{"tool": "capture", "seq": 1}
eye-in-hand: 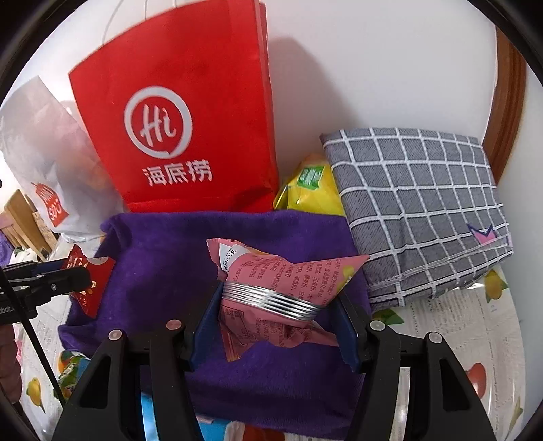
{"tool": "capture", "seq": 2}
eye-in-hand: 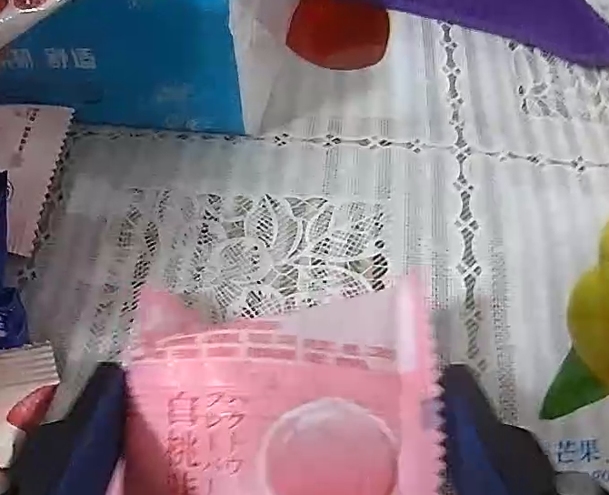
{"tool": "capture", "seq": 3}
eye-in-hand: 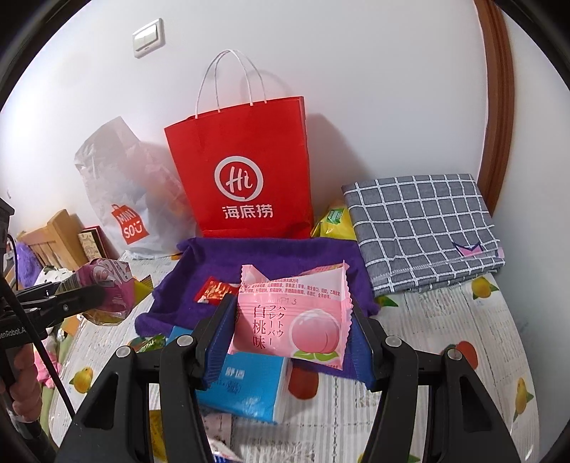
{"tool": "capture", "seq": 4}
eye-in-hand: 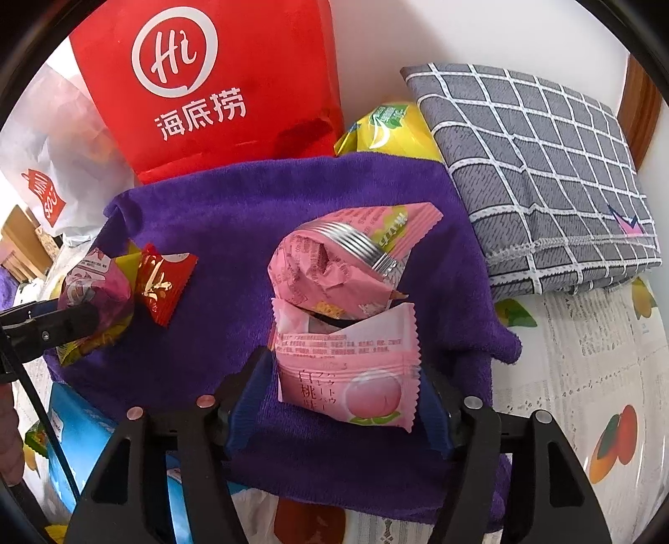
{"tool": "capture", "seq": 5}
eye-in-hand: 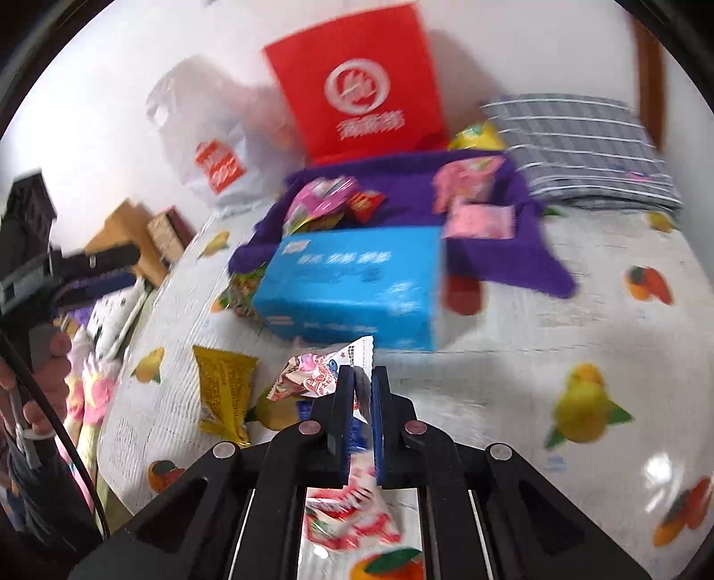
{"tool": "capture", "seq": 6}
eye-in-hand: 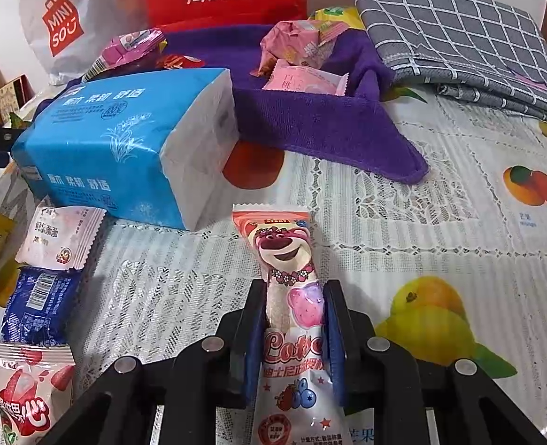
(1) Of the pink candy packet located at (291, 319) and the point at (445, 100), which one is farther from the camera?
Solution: point at (445, 100)
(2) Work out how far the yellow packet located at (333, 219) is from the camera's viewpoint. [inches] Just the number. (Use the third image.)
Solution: 16.0
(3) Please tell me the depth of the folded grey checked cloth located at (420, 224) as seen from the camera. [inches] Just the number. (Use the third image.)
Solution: 14.5
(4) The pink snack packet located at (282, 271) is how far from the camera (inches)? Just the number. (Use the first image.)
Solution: 3.8
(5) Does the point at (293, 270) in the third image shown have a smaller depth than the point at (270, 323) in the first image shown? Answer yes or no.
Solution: no
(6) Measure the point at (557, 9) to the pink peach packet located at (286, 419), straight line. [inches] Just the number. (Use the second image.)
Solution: 7.0
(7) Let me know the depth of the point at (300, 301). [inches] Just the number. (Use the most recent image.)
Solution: 4.1
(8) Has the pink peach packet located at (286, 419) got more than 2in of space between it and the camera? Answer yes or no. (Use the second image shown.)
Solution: yes
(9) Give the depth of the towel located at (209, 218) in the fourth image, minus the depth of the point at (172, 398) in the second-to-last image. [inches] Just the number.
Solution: -1.9
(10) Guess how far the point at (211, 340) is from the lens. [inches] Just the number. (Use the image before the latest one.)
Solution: 11.5
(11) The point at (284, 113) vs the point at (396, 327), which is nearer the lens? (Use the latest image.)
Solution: point at (396, 327)
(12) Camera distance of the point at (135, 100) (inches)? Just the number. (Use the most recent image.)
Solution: 5.3
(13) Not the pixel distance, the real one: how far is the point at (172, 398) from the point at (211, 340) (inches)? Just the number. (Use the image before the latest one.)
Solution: 3.5
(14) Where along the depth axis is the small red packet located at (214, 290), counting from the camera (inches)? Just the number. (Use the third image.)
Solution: 13.1
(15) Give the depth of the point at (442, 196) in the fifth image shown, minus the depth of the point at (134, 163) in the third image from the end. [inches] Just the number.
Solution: 3.9
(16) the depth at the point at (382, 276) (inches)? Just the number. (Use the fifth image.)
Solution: 7.8
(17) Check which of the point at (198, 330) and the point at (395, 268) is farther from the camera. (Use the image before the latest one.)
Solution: point at (198, 330)
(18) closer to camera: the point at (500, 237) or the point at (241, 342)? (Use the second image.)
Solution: point at (241, 342)
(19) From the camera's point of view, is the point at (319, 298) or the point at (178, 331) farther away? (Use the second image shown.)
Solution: point at (319, 298)
